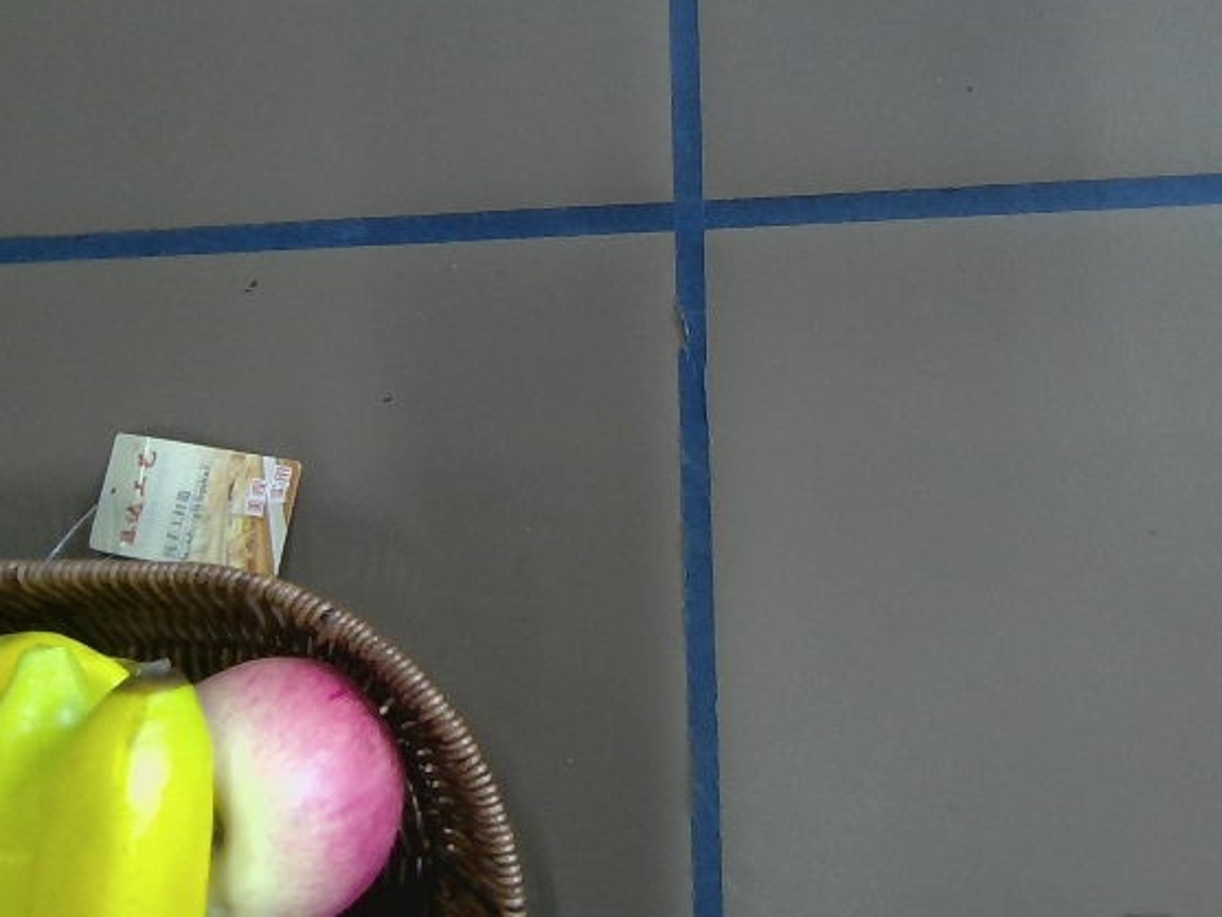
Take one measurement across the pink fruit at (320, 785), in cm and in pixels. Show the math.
Actual span ≈ 5.5 cm
Opposite edges: (219, 793), (405, 779)
Span in the image = √((405 − 219)² + (793 − 779)²) = 187 px
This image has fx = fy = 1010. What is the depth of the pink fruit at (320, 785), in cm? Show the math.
Depth = focal length × actual span ÷ span in the image = 1010 × 5.5 ÷ 187 = 29.7 cm
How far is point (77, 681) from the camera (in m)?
0.293
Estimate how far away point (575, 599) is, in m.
0.354
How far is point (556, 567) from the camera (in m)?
0.355
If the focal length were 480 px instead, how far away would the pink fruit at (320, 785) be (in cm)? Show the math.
Depth = focal length × actual span ÷ span in the image = 480 × 5.5 ÷ 187 = 14.1 cm
